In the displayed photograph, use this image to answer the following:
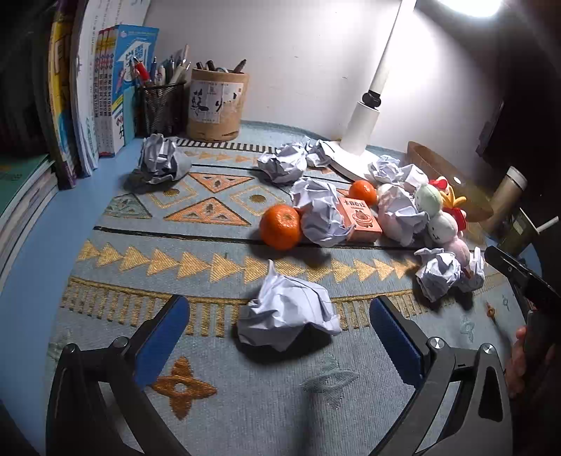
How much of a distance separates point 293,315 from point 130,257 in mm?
142

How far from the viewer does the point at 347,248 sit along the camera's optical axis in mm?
219

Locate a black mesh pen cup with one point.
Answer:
[161,107]

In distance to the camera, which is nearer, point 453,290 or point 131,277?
point 131,277

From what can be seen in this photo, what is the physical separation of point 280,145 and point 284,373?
353 mm

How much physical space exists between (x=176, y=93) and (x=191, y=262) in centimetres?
30.5

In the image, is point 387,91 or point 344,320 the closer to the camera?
point 344,320

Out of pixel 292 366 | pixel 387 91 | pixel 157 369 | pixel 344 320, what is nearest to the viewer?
pixel 157 369

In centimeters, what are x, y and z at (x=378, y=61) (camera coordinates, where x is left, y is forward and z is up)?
(-20.5, 30.1, 35.4)

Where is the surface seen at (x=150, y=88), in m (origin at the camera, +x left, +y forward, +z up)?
(0.211, 0.250, 0.240)

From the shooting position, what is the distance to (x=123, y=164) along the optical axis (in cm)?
24.1

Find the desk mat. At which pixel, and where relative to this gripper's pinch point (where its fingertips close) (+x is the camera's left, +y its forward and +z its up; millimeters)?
[217,414], offset (37, -37, -75)

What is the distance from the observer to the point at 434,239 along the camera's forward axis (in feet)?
0.712

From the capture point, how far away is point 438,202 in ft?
0.646

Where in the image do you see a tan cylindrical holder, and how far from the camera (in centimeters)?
[217,105], 27.9 centimeters

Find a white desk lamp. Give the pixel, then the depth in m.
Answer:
(363, 119), 0.328 m

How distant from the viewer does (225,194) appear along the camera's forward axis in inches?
9.27

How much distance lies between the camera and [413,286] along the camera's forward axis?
0.201m

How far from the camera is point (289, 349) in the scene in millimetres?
135

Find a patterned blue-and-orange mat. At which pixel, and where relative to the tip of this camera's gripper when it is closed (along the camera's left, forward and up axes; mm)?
(210, 253), offset (57, 47, 18)

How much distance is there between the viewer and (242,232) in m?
0.202

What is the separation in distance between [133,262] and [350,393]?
0.650 ft
